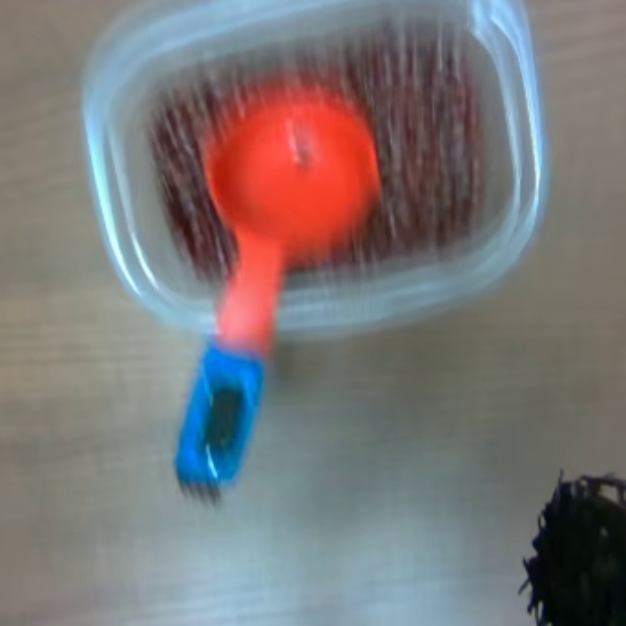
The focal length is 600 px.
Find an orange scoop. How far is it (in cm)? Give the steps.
Position in the image: (291, 159)
Edge pixels: (227, 225), (366, 215)
Span in the image = √((366 − 227)² + (225 − 215)²) = 139 px
Actual span ≈ 5.2 cm
Depth = focal length × actual span ÷ span in the image = 600 × 5.2 ÷ 139 = 22.4 cm
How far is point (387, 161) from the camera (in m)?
0.244
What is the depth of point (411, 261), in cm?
24.0
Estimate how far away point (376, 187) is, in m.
0.247
